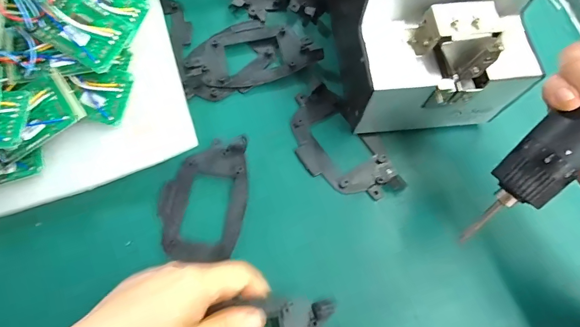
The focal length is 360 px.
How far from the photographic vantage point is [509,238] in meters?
0.30

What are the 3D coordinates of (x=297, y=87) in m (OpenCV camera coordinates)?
(0.006, -0.072, 0.346)

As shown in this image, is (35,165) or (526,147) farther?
(35,165)

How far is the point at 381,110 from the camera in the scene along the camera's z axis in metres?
0.32

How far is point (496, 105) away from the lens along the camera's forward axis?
29.8cm

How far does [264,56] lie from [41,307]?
284 mm

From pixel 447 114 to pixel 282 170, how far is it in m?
0.15

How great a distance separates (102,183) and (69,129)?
5.3cm

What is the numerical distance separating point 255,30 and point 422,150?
7.78 inches

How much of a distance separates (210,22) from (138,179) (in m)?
0.18

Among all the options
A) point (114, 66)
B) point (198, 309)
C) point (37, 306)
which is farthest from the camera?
point (114, 66)

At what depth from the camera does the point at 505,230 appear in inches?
12.01

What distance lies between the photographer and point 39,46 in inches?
11.29

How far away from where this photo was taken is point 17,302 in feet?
0.89

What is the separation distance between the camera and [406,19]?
27.0cm

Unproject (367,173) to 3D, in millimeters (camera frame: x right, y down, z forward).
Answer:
(66, 8, 314)

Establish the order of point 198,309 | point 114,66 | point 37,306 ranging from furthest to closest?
point 114,66
point 37,306
point 198,309

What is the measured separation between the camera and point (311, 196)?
0.31 m

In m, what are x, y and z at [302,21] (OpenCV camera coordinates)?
(0.012, -0.145, 0.368)

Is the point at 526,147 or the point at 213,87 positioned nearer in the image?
the point at 526,147

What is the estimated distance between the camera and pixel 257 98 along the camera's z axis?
1.100ft

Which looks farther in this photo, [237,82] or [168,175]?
[237,82]

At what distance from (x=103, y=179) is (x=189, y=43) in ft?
0.51
